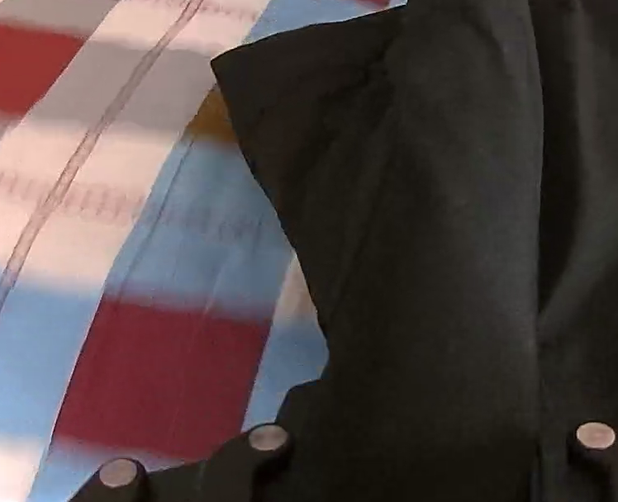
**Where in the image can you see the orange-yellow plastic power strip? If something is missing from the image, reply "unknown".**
unknown

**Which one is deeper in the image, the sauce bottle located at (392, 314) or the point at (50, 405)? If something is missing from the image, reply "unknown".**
unknown

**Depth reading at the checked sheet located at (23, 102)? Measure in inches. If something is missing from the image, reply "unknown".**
8.8 in

